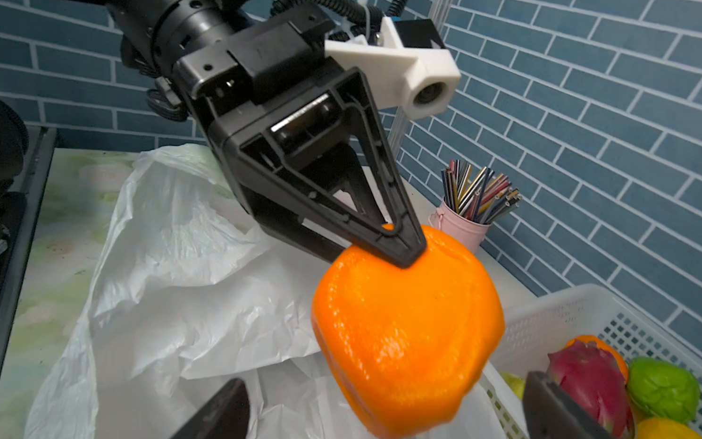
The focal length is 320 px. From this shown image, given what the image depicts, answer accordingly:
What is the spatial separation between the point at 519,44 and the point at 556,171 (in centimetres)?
26.7

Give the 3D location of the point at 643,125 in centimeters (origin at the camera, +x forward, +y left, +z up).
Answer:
(46.8, -47.6, 14.3)

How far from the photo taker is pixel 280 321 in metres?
0.263

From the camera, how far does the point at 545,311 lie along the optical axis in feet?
1.237

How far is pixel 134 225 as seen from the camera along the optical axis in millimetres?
227

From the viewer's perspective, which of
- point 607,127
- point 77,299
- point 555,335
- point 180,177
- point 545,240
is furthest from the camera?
point 545,240

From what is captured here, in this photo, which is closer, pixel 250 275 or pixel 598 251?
pixel 250 275

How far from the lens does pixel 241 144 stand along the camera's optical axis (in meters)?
0.128

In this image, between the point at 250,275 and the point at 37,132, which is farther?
the point at 37,132

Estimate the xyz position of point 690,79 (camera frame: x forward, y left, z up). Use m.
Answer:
(0.419, -0.505, 0.196)

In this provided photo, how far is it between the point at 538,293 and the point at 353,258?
641mm

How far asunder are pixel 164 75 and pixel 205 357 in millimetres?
176

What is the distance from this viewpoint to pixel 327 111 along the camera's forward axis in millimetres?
137

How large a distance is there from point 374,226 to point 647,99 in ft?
1.975

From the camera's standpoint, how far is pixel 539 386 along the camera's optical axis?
8.1 centimetres

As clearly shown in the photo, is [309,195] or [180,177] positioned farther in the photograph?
[180,177]

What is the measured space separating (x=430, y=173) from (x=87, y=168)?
27.66 inches

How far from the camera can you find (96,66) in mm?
561

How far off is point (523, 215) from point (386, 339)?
63.7 centimetres

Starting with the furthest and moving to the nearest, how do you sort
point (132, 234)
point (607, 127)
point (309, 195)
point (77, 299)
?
point (607, 127)
point (77, 299)
point (132, 234)
point (309, 195)

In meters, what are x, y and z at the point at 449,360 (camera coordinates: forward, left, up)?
(0.113, -0.036, -0.047)

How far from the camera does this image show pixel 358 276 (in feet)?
0.428

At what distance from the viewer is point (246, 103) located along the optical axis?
13.9 cm
